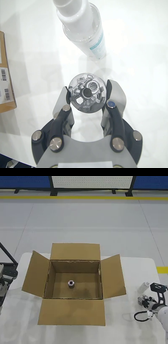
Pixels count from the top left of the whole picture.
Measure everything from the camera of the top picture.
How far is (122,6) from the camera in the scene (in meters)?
0.142

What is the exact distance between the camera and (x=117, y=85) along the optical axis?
104mm

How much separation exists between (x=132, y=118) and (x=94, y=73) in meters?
0.120

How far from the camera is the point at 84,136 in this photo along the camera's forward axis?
0.658ft

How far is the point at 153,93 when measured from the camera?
14.5cm

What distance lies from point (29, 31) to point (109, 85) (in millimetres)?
246

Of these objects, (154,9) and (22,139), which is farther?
(22,139)

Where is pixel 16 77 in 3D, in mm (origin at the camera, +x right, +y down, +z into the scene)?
(-194, -17, 248)

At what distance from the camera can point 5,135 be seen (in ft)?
0.997

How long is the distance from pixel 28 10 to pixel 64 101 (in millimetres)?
272

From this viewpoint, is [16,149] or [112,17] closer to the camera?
[112,17]

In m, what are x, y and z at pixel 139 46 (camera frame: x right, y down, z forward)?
(0.101, -0.069, 0.143)

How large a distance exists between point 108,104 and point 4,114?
369mm

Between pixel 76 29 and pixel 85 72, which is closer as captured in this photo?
pixel 76 29

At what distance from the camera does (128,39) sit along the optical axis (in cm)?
14.7

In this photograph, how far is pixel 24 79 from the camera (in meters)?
0.239

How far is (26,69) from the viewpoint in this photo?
23.2 centimetres
